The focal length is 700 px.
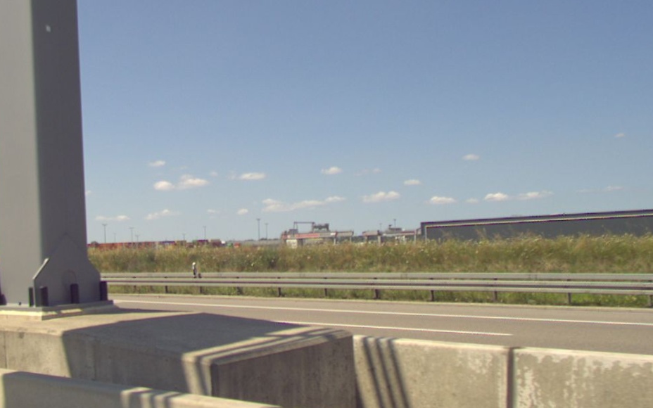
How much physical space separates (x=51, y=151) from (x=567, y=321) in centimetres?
1378

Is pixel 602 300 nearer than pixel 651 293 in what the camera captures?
No

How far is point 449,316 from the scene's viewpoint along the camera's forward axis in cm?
1801

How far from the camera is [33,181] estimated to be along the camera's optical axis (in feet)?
17.3

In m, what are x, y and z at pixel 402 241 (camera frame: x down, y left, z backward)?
(1.44, -2.81, -27.79)

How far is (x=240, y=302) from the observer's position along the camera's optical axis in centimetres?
2556

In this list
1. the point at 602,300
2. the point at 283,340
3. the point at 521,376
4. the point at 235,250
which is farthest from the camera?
the point at 235,250

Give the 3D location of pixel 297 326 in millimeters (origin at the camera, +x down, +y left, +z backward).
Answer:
(853, 213, -5039)

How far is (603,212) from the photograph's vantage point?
6157 centimetres

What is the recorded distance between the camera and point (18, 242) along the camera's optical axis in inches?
210

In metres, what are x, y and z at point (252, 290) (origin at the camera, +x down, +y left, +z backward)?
(3.45, 3.02, -28.43)

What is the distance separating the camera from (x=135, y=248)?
117ft

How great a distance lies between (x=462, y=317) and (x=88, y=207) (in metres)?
13.5

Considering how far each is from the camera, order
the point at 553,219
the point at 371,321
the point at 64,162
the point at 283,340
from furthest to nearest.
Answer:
the point at 553,219, the point at 371,321, the point at 64,162, the point at 283,340

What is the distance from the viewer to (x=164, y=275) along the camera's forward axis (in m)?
33.2

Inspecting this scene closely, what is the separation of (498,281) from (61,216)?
20.3 meters

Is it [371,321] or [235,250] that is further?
[235,250]

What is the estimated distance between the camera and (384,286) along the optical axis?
937 inches

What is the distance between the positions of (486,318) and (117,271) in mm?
22732

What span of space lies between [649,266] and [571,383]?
1966cm

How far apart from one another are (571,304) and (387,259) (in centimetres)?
766

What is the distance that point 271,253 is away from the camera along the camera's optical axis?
1181 inches

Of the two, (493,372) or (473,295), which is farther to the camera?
(473,295)
